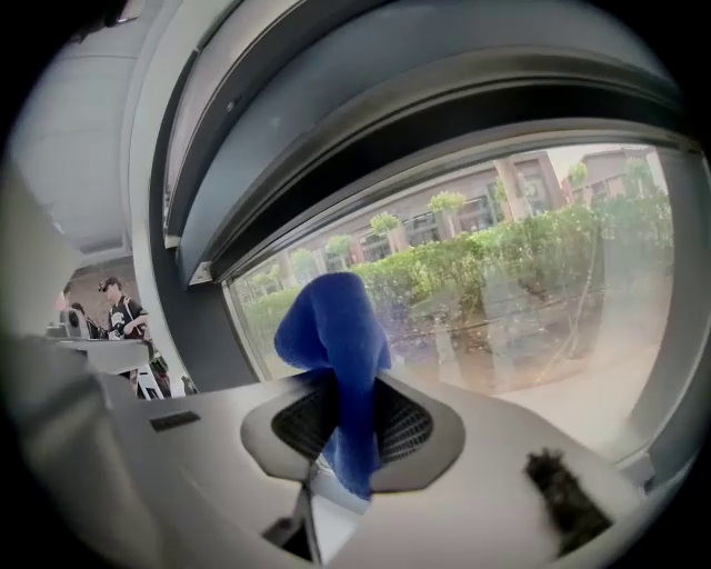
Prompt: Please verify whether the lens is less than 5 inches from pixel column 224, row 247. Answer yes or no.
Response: no

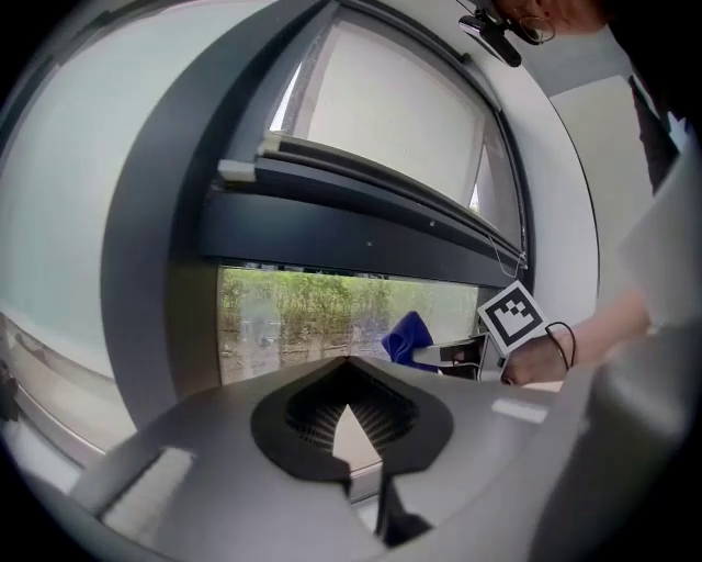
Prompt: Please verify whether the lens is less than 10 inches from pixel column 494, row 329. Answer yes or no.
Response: yes

